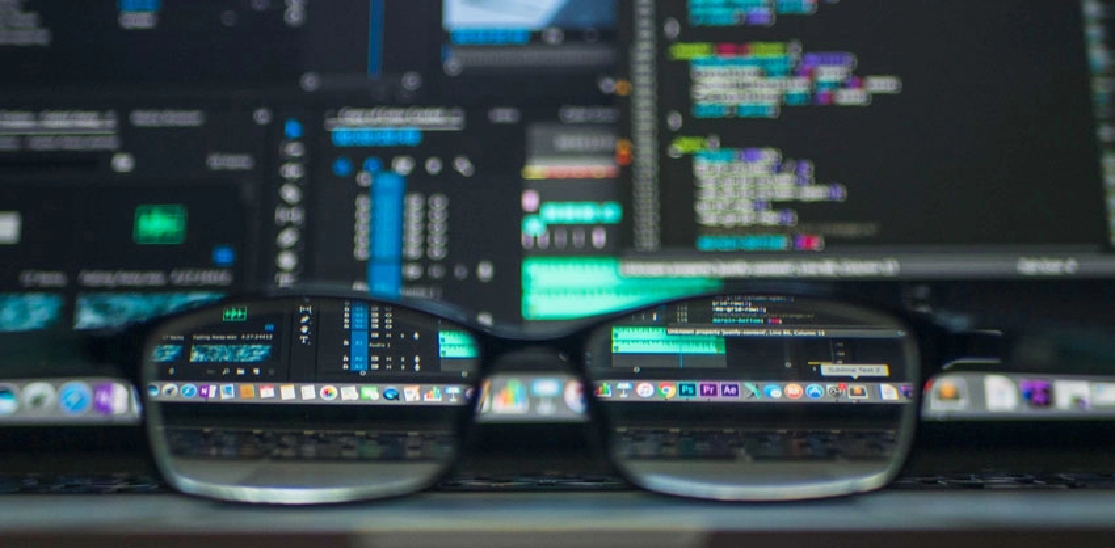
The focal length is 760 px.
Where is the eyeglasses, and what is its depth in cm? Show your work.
Pixel: (623, 365)
Endpoints: (144, 397), (964, 345)
Size in pixels = √((964 − 144)² + (397 − 345)²) = 822 px
True size ≈ 13.1 cm
Distance from the camera = focal length × true size ÷ size in pixels = 760 × 13.1 ÷ 822 = 12.1 cm
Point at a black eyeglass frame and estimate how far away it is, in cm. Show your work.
Pixel: (566, 350)
Endpoints: (87, 350), (992, 357)
Size in pixels = √((992 − 87)² + (357 − 350)²) = 905 px
True size ≈ 14.2 cm
Distance from the camera = focal length × true size ÷ size in pixels = 760 × 14.2 ÷ 905 = 11.9 cm
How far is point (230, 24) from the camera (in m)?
0.162
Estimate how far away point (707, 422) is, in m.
0.124
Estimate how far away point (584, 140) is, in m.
0.155
